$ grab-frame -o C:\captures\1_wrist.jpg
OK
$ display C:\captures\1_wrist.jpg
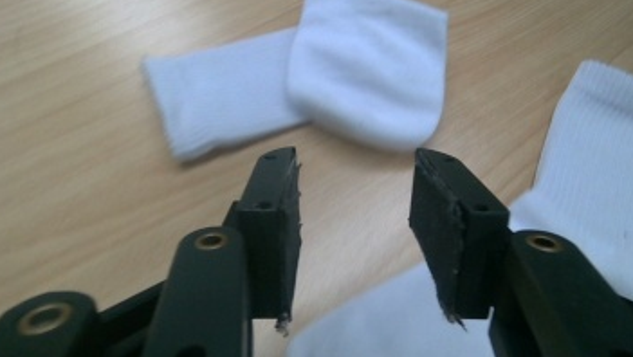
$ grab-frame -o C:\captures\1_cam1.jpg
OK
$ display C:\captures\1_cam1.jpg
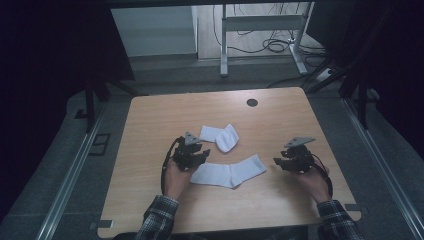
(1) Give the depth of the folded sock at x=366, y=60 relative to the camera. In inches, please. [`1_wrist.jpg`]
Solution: approx. 8.2 inches
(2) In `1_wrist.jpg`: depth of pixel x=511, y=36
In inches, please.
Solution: approx. 9.8 inches
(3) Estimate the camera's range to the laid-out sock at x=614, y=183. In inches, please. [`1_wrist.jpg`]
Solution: approx. 7.4 inches
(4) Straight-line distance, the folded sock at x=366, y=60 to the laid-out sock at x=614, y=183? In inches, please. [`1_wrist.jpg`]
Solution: approx. 5.5 inches
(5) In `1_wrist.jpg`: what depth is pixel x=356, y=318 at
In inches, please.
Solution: approx. 6.2 inches
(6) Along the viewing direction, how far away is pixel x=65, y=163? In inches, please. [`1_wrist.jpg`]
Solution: approx. 7.6 inches
